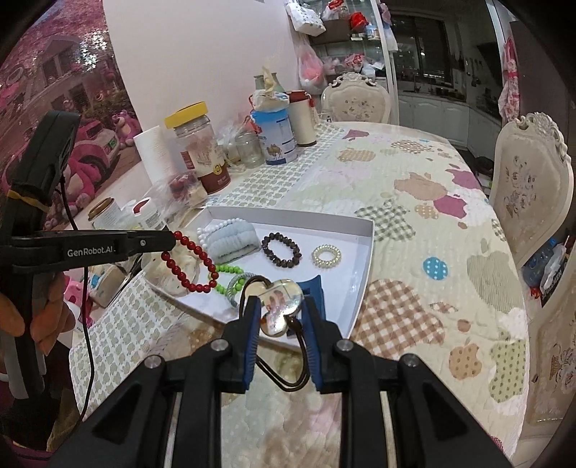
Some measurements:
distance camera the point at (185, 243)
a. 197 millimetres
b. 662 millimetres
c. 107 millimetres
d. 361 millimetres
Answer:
a
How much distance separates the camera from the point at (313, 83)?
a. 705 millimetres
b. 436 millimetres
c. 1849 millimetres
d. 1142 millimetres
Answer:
d
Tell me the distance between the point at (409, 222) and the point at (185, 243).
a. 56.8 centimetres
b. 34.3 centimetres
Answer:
b
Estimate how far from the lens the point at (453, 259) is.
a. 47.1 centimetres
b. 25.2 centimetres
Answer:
b
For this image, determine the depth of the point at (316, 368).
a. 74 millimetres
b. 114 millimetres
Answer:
a
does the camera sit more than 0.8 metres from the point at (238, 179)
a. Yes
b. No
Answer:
b
